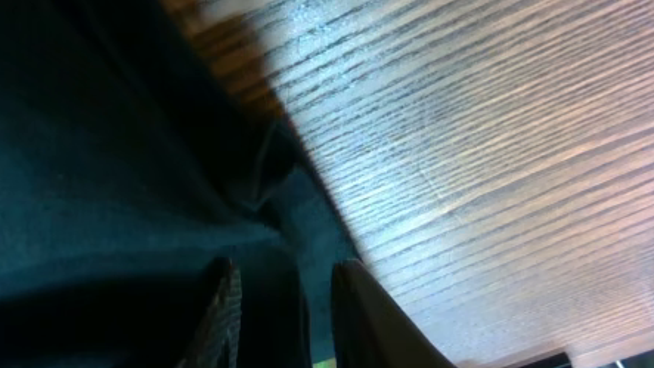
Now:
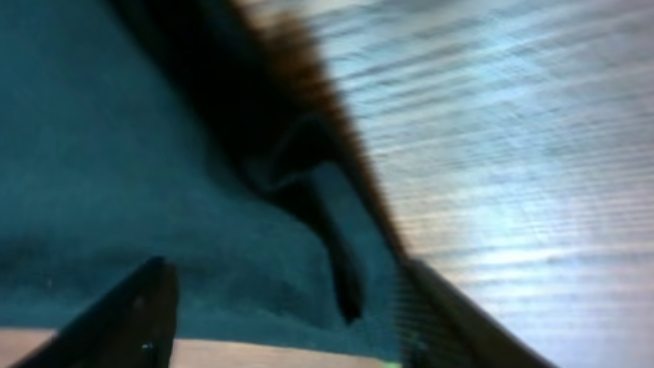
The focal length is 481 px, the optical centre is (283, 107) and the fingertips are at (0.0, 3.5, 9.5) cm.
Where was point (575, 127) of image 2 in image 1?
[451, 86]
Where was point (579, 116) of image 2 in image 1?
[453, 74]
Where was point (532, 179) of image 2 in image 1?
[425, 144]
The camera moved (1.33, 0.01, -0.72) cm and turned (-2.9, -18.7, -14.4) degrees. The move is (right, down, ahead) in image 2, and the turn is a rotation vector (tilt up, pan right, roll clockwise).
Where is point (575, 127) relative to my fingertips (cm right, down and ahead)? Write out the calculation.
In image 1: (451, 86)
Lens distortion: small
Without the rotation = (451, 86) rotated by (2.9, 18.7, 14.4) degrees = (660, 128)
Parallax in x = 660 − 575 = 85 px
Pixels from centre = 660 − 283 = 377 px
Depth = (focal length × move right − pixels from centre × move ahead) ÷ parallax = (481 × 1.33 − 377 × (-0.72)) ÷ 85 = (639.73 − (-271.44)) ÷ 85 = 911.17 ÷ 85 = 10.7 cm
Right of the camera = (x − centre x) × depth ÷ focal length = (575 − 283) × 10.7 ÷ 481 = 6.5 cm
Down from the camera = (y − centre y) × depth ÷ focal length = (127 − 107) × 10.7 ÷ 481 = 0.4 cm
Offset = (right, down, depth) − fingertips = (6.5, 0.4, 10.7) − (0.0, 3.5, 9.5) = (6.5, -3.1, 1.2) cm
Between the fingers? no
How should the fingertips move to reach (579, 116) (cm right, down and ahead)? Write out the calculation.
In image 1: (453, 74)
Lens distortion: small
Without the rotation = (453, 74) rotated by (2.9, 18.7, 14.4) degrees = (667, 115)
Parallax in x = 667 − 579 = 88 px
Pixels from centre = 667 − 283 = 384 px
Depth = (focal length × move right − pixels from centre × move ahead) ÷ parallax = (481 × 1.33 − 384 × (-0.72)) ÷ 88 = (639.73 − (-276.48)) ÷ 88 = 916.21 ÷ 88 = 10.4 cm
Right of the camera = (x − centre x) × depth ÷ focal length = (579 − 283) × 10.4 ÷ 481 = 6.4 cm
Down from the camera = (y − centre y) × depth ÷ focal length = (116 − 107) × 10.4 ÷ 481 = 0.2 cm
Offset = (right, down, depth) − fingertips = (6.4, 0.2, 10.4) − (0.0, 3.5, 9.5) = (6.4, -3.3, 0.9) cm
Between the fingers? no
